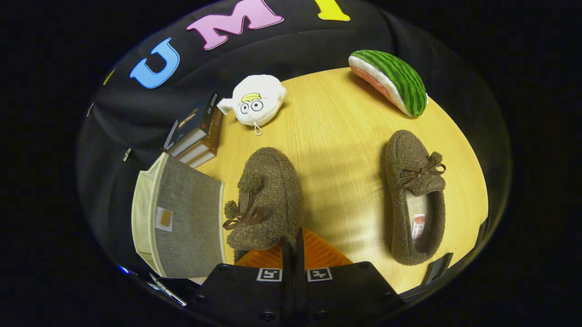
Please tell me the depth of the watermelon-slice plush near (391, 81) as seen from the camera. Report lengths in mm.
The watermelon-slice plush near (391, 81) sits about 216 mm away.
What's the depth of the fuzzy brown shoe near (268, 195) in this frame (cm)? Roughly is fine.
13 cm from the camera.
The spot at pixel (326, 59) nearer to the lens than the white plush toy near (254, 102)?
No
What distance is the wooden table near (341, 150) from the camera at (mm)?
287 mm from the camera.
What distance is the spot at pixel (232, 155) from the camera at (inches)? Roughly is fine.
Maybe 15 in.
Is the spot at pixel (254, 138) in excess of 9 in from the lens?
Yes
